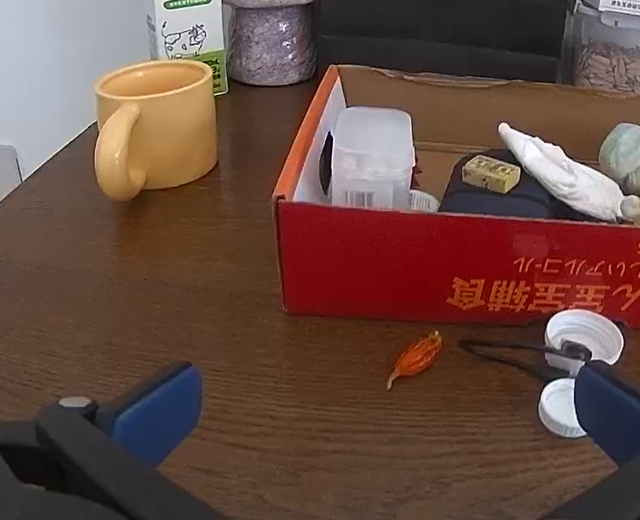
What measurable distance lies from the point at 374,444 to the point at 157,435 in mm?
151

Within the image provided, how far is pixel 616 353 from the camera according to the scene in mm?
263

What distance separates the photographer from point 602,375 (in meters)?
0.114

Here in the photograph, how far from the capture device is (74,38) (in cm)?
76.6

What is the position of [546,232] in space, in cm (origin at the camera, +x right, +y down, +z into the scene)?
(10.7, -1.3, 26.3)

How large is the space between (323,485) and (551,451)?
10.1cm

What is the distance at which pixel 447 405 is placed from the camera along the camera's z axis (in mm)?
262

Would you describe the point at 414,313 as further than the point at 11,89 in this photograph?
No

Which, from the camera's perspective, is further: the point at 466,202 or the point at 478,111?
the point at 478,111

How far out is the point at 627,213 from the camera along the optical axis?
0.318m

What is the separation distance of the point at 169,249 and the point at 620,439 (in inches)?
12.43

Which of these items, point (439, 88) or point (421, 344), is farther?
point (439, 88)

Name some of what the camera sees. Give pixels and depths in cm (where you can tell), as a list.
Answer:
- clear plastic container (371, 159)
- white cloth (556, 172): 34.5 cm
- red cardboard box (550, 283): 28.2 cm
- yellow mug (160, 132): 41.0 cm
- thin black pin (501, 352): 28.9 cm
- seed jar (619, 63): 52.6 cm

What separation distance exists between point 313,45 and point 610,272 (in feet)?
1.528

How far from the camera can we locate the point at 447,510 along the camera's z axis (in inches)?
8.53

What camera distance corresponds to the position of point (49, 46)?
781 mm

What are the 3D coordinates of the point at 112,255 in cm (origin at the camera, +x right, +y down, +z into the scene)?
(-13.6, -0.1, 36.8)

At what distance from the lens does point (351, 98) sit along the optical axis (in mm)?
471
